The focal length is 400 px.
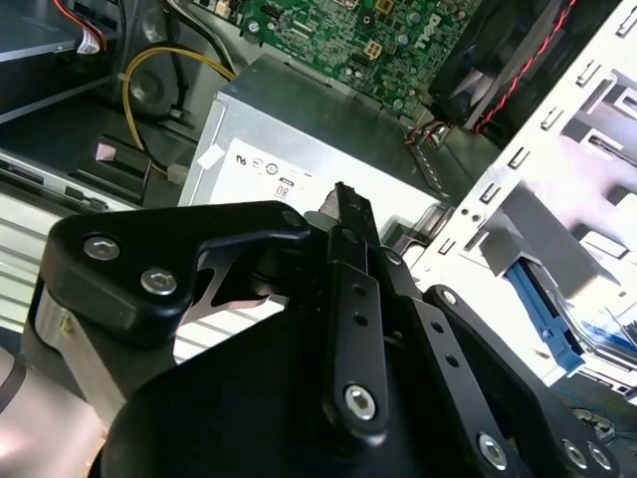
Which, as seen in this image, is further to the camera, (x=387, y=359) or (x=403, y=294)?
(x=403, y=294)

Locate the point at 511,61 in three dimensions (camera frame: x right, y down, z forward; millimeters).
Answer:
(89, -80, 179)

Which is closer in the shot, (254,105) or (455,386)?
(455,386)

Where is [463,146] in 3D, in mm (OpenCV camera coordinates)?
(100, -61, 269)

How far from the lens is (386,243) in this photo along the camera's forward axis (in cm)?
23.4

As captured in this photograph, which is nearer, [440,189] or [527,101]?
[527,101]

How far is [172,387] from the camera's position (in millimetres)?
62

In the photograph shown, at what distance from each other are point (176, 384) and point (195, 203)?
178 mm

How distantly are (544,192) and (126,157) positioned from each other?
14.21 inches

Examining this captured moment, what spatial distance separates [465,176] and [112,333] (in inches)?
8.91

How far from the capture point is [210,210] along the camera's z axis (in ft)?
0.341

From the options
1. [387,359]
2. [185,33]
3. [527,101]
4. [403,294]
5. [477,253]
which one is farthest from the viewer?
[477,253]

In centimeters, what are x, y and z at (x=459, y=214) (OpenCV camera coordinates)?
(7.6, -1.1, 21.1)

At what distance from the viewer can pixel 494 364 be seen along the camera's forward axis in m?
0.101

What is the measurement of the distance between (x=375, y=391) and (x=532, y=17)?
198 millimetres

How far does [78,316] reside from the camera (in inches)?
2.94

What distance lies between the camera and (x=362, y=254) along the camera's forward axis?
0.118 meters

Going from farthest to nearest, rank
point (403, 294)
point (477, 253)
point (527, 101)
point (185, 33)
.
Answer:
point (477, 253) > point (185, 33) > point (527, 101) > point (403, 294)

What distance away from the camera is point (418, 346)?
9.0 centimetres

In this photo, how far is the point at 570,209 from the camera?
38.3cm

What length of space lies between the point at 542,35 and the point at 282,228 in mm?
150

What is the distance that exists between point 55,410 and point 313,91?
39.5 cm

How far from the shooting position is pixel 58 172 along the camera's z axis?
0.215 m
